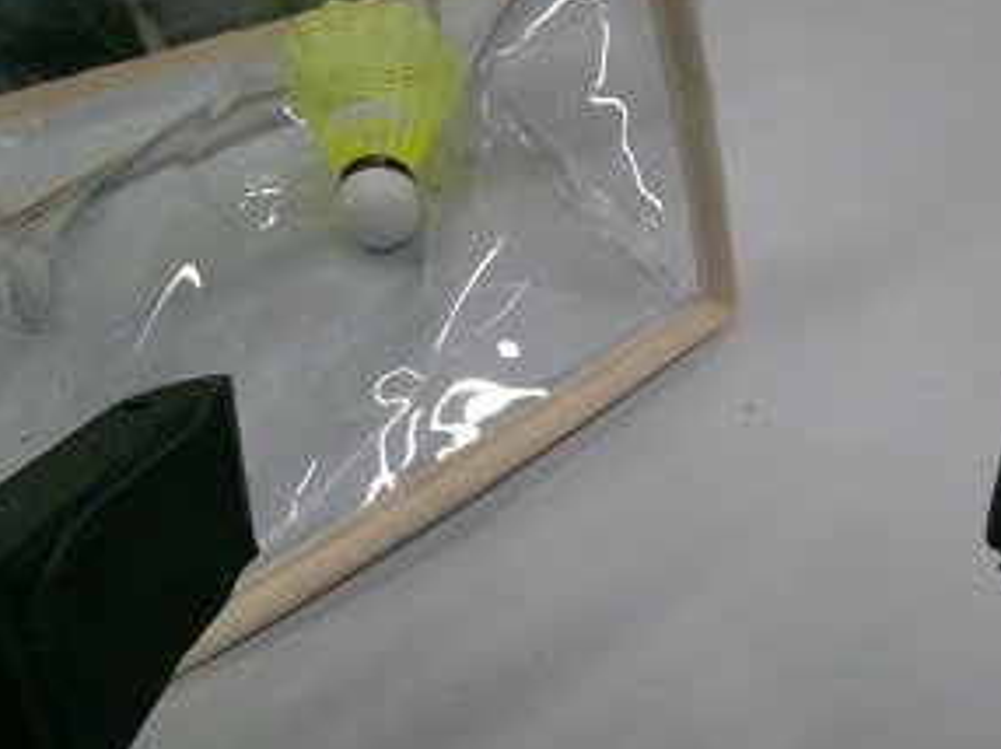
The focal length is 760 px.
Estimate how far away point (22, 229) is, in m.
0.275
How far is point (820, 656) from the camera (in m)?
0.146
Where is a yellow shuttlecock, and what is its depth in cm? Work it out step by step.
Location: (369, 54)
Opposite edges: (321, 141), (459, 81)
Size in pixels = √((459 − 321)² + (141 − 81)²) = 150 px
True size ≈ 5.5 cm
Depth = focal length × true size / size in pixels = 760 × 5.5 / 150 = 27.9 cm
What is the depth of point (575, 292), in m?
0.229
